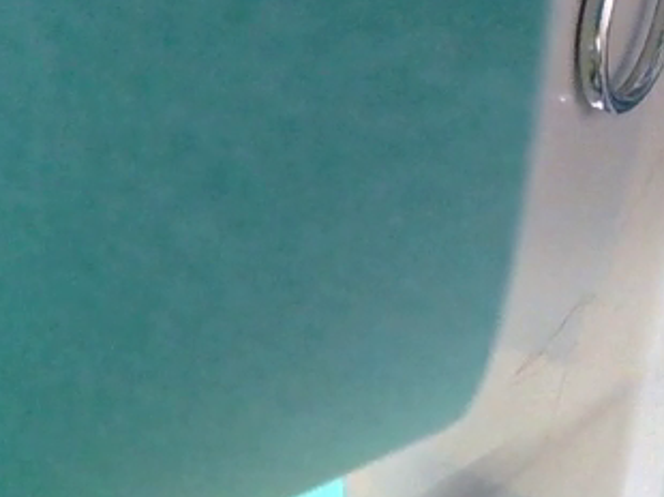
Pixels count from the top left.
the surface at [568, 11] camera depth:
138mm.
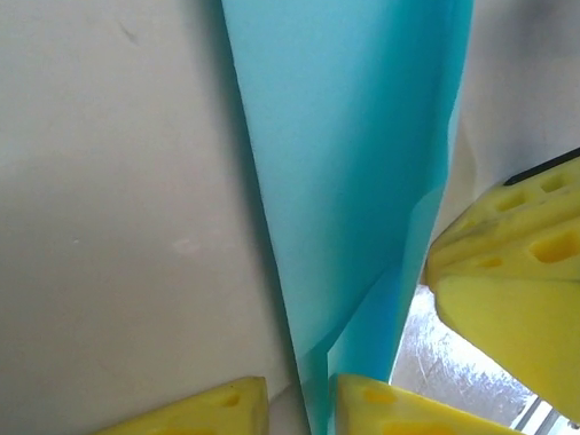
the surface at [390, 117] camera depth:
105mm.
